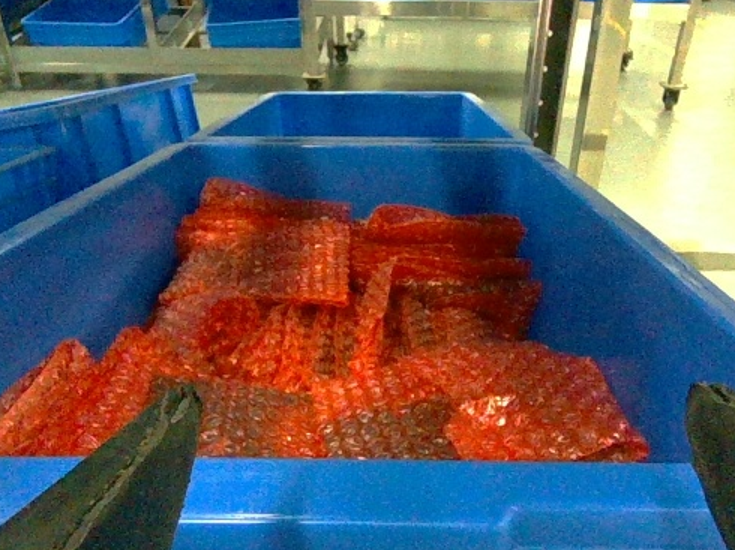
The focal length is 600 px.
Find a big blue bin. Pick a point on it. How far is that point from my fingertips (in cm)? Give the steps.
Where the fingertips would meet: at (439, 411), depth ≈ 10.1 cm
Big blue bin: at (437, 116), depth ≈ 102.8 cm
Ahead = object depth - fingertip depth = 102.8 - 10.1 = 92.7 cm
Right of the fingertips ≈ 7.9 cm
Down from the fingertips ≈ -29.5 cm
Total distance = √(ahead² + right² + down²) = √(92.7² + 7.9² + (-29.5)²) = 97.6 cm
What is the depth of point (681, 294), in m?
0.266
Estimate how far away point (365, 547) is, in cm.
14.3
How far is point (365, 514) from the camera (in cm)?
14.4
